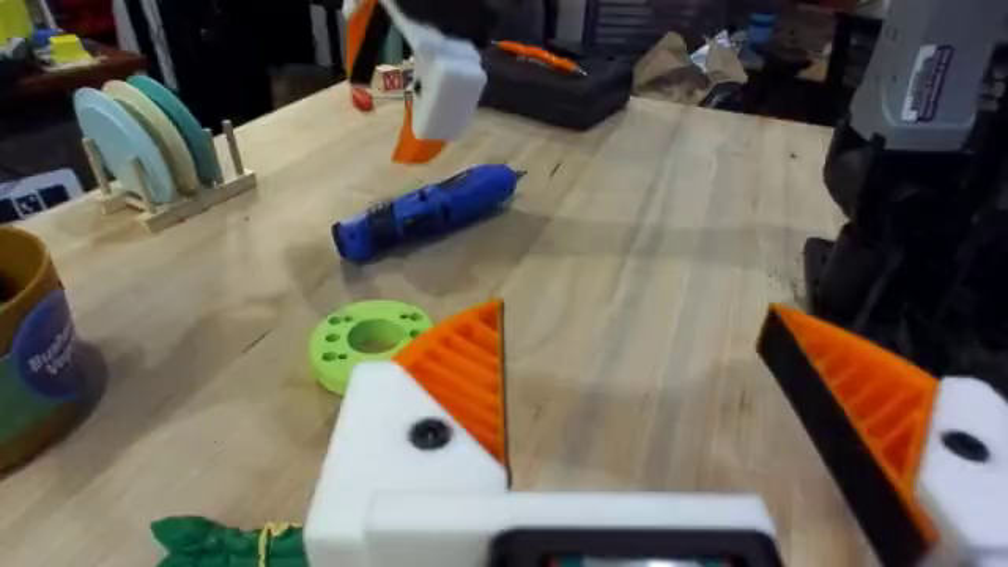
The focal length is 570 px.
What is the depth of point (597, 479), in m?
0.34
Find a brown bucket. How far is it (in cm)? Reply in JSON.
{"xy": [32, 370], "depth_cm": 30.9}
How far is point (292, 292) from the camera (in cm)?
47.1
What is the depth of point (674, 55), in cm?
138.8
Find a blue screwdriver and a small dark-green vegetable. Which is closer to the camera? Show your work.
Blue screwdriver: pixel (426, 213), depth: about 52.5 cm
Small dark-green vegetable: pixel (221, 542), depth: about 27.6 cm
Depths: 27.6 < 52.5
Closer: small dark-green vegetable
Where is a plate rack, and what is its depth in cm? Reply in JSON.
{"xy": [202, 200], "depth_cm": 57.2}
